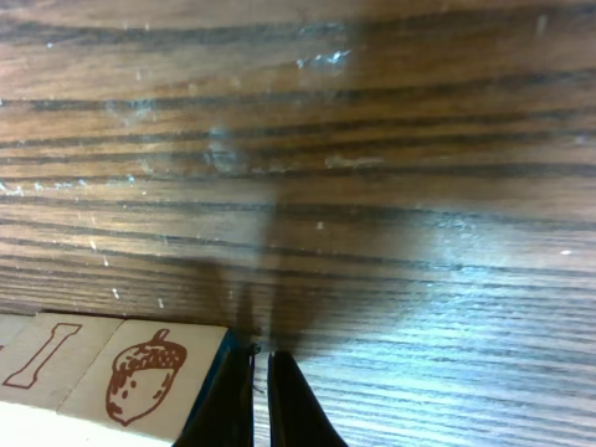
### Which one's further back, the acorn cube at x=144, y=374 or pixel x=34, y=37?
[A] pixel x=34, y=37
[B] the acorn cube at x=144, y=374
B

### What's the spatial distance between the acorn cube at x=144, y=374 and pixel x=281, y=237?
[A] 0.127 meters
[B] 0.045 meters
[C] 0.076 meters
[D] 0.213 meters
B

### Checking: how far is pixel x=524, y=268 from my camera right now?
[A] 0.034 meters
[B] 0.073 meters
[C] 0.160 meters
B

### At what distance from the camera does pixel x=281, y=237 appear?
[A] 0.080 meters
[B] 0.017 meters
[C] 0.174 meters
[D] 0.037 meters
A

### quick check: pixel x=232, y=416 or pixel x=515, y=366 closer to cam?
[A] pixel x=515, y=366
[B] pixel x=232, y=416
B

### I'd like the distance from the camera to pixel x=278, y=369.
[A] 0.046 meters
[B] 0.080 meters
[C] 0.027 meters
B

### Tell me the distance between the camera and pixel x=129, y=150.
[A] 0.076 meters
[B] 0.035 meters
A

